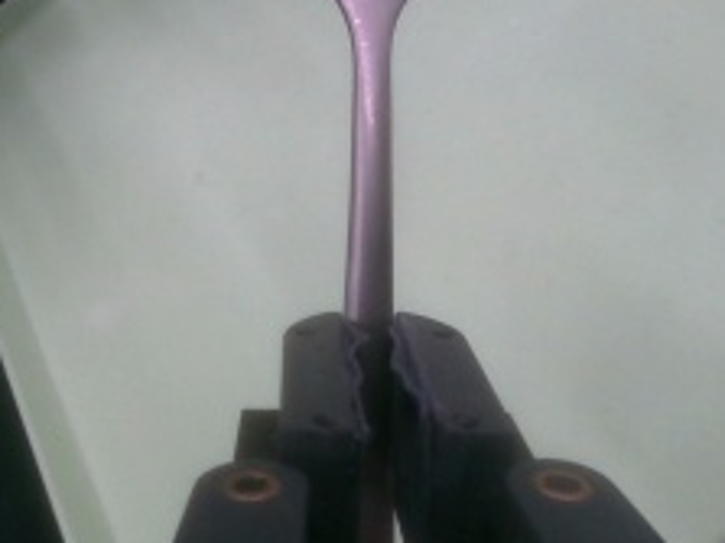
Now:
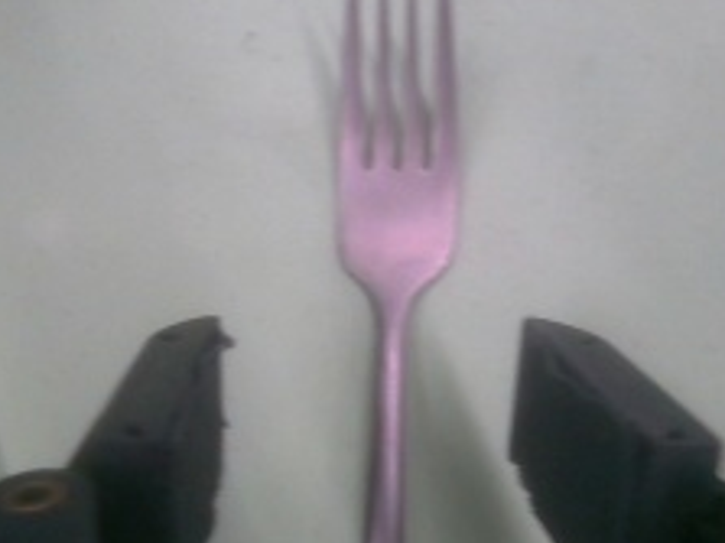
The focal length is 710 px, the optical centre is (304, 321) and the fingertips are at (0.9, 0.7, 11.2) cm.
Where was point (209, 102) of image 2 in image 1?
[181, 217]
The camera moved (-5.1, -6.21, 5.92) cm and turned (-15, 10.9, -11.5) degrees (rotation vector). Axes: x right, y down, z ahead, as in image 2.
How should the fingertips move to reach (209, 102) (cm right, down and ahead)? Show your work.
Same point in image 1: (181, 217)
Lens distortion: small
Corrected for the turn = (181, 217) rotated by (15, -10.9, 11.5) degrees = (66, -37)
Parallax in x = 66 - 209 = -143 px
Pixels from centre = 66 - 304 = -238 px
Depth = (focal length * move right - pixels from centre * move ahead) / parallax = (710 * (-5.1) - (-238) * 5.92) / (-143) = (-3621 - (-1408.96)) / (-143) = -2212.04 / (-143) = 15.5 cm
Right of the camera = (x - centre x) * depth / focal length = (209 - 304) * 15.5 / 710 = -2.1 cm
Down from the camera = (y - centre y) * depth / focal length = (102 - 321) * 15.5 / 710 = -4.8 cm
Offset = (right, down, depth) - fingertips = (-2.1, -4.8, 15.5) - (0.9, 0.7, 11.2) = (-3.0, -5.5, 4.3) cm
Between the fingers? no
